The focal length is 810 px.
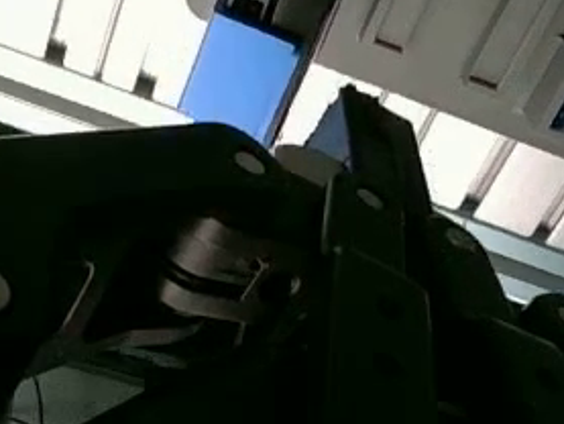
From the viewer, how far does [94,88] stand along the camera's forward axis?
351 millimetres

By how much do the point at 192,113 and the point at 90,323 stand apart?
0.293 ft

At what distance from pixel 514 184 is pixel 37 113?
21.7 centimetres

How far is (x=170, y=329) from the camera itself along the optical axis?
0.111 m

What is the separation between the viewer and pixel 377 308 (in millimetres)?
91

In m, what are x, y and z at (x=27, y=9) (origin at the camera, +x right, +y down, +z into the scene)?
(-0.105, -0.084, 0.335)

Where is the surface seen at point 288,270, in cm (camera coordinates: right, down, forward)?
(0.1, 0.8, 11.3)

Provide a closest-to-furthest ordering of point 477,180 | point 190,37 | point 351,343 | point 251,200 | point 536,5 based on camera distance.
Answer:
1. point 351,343
2. point 251,200
3. point 536,5
4. point 190,37
5. point 477,180

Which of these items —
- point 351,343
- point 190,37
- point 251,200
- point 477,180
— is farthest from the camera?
point 477,180

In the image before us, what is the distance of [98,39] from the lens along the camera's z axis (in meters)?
0.340

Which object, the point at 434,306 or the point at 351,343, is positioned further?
the point at 434,306

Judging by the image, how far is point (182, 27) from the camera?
0.336 metres

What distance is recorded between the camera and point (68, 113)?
358 millimetres

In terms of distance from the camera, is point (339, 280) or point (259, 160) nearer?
point (339, 280)

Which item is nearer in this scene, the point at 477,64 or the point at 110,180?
the point at 110,180

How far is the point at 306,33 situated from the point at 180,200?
0.084 metres

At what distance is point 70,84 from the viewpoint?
1.152ft

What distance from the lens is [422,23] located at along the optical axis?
32.0 centimetres

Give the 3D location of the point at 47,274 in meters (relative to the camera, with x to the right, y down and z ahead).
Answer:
(-0.023, 0.006, 0.080)

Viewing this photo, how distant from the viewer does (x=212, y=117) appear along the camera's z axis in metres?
0.186

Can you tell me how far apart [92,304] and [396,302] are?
0.121 ft

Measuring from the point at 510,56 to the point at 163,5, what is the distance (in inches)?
5.60
